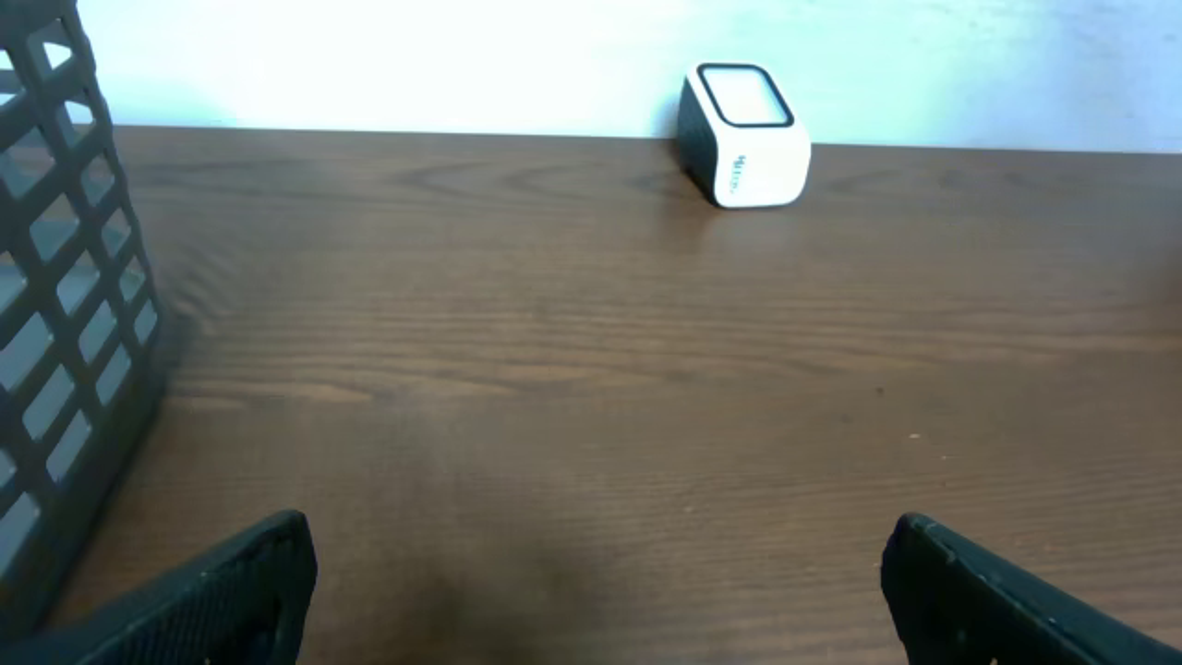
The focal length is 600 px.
Planning a pinch grasp on the white barcode scanner at pixel 745,146: how wide is it? Use centimetres. Number only. 11.5
From where this photo was taken, how far away is the white barcode scanner at pixel 745,146? Use centimetres. Number only. 48.1
